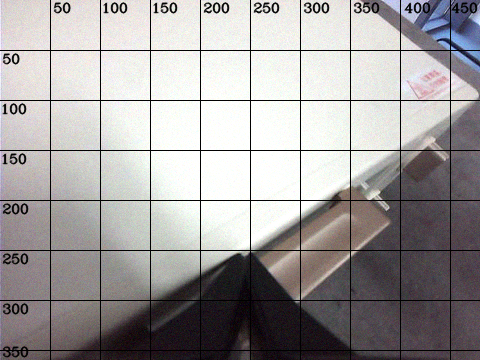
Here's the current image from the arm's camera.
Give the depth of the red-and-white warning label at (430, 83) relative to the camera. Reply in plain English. The red-and-white warning label at (430, 83) has a depth from the camera of 21.1 cm.
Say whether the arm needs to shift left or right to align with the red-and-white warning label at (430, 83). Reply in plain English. To grasp the red-and-white warning label at (430, 83), the jaws have to slide right.
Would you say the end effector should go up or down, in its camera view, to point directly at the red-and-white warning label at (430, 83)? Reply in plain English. In image space, the end effector points at the red-and-white warning label at (430, 83) after moving up.
